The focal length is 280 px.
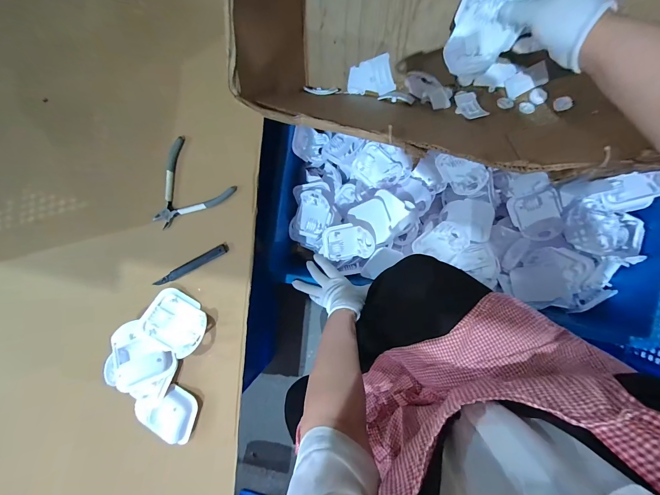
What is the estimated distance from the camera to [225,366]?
1.592 feet

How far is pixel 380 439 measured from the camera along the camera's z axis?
427mm

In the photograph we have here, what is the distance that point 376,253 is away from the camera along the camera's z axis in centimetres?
60.8

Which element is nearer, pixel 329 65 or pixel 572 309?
pixel 329 65

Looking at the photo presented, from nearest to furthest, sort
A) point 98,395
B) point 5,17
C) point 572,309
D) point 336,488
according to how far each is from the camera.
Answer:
point 336,488
point 5,17
point 572,309
point 98,395

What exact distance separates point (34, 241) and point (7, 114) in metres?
0.25

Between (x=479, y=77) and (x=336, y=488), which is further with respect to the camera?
(x=479, y=77)

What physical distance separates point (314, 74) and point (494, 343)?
55.0 cm

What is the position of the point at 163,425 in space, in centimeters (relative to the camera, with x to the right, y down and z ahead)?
(-27.7, 29.7, 47.3)

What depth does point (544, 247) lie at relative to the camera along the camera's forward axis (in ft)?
2.00

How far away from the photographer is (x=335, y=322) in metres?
0.49

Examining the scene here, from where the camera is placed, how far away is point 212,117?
18.24 inches

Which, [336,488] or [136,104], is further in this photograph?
[136,104]

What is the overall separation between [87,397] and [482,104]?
46.53 inches

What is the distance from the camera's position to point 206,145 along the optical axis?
1.558 feet

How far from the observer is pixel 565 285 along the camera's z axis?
592 mm

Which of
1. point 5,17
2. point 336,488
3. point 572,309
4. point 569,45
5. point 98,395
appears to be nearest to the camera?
point 336,488

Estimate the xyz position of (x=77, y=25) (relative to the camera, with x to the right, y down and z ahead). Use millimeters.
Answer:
(-417, -366, 467)

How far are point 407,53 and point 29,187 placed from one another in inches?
28.39

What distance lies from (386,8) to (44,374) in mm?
1018

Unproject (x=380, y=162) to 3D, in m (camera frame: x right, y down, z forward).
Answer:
(0.119, -0.201, 0.670)

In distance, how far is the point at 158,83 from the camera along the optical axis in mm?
549

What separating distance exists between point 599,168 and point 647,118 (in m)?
0.07
